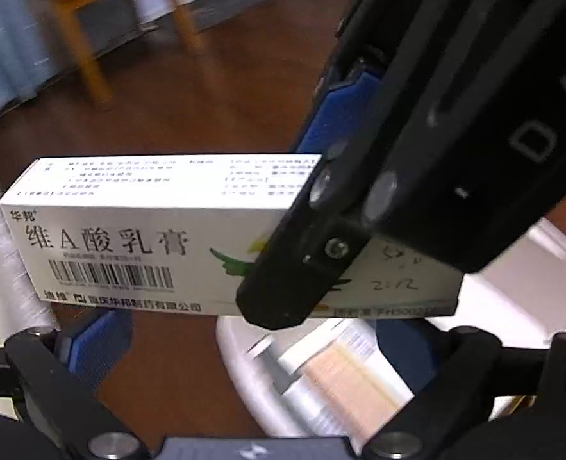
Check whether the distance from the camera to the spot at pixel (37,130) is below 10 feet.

yep

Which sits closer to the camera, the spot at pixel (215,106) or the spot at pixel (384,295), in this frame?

the spot at pixel (384,295)

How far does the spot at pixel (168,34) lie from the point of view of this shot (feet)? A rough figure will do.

6 feet

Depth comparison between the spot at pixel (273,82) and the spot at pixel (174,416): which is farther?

the spot at pixel (273,82)

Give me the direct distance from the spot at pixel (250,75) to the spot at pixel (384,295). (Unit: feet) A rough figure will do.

4 feet

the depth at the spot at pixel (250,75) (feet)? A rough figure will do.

4 feet

